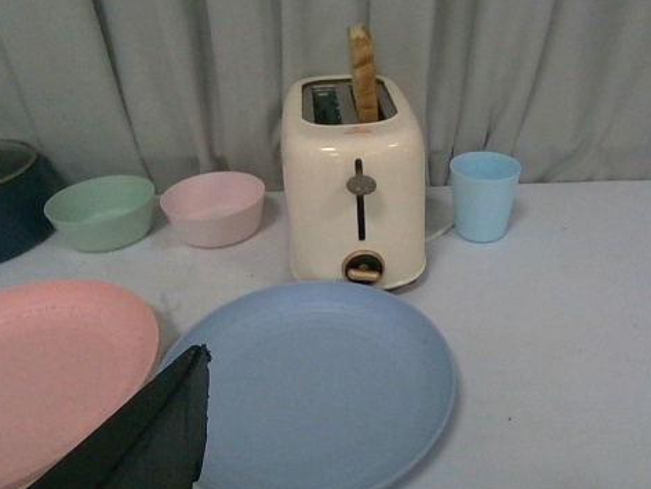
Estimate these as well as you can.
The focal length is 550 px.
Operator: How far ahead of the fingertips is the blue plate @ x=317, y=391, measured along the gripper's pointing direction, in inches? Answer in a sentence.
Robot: Looking down the gripper's axis, the fingertips are behind the blue plate @ x=317, y=391 by 9.2 inches.
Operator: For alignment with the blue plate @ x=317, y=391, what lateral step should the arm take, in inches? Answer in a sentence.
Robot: Measured sideways from the fingers, the position of the blue plate @ x=317, y=391 is 1.8 inches left.
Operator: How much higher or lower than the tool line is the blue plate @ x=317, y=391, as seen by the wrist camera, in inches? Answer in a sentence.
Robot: In the end effector frame, the vertical misalignment between the approach axis and the blue plate @ x=317, y=391 is 10.2 inches down.
